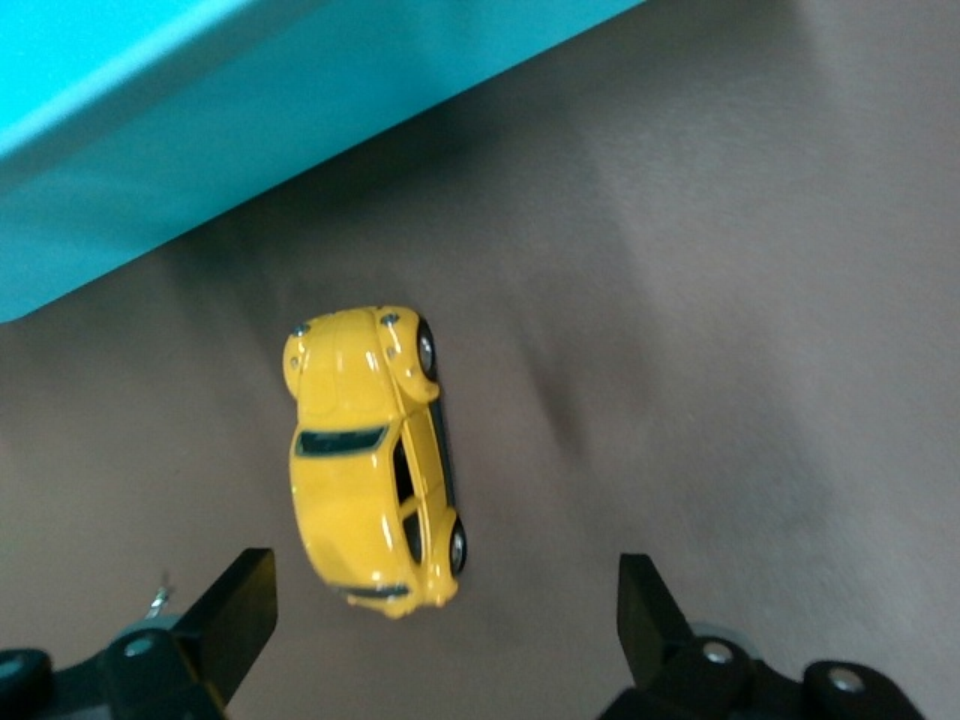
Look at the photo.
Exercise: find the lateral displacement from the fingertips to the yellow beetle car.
left by 1.9 cm

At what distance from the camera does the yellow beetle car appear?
roughly 15.1 cm

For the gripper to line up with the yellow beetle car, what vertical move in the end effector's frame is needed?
up by 3.9 cm

